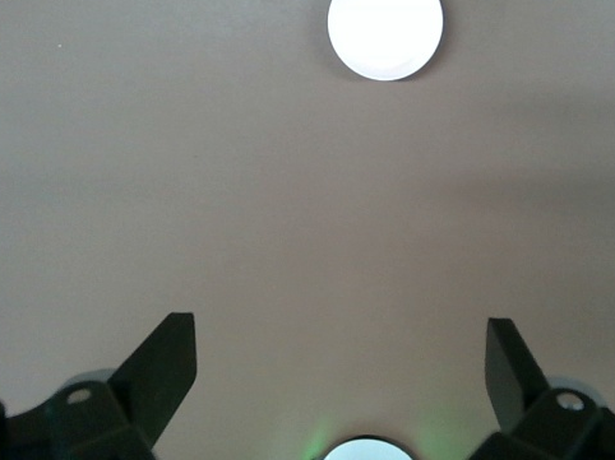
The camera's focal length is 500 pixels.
Do you know how far the fingertips are from the white bowl at column 384, row 10?
44.3 cm.

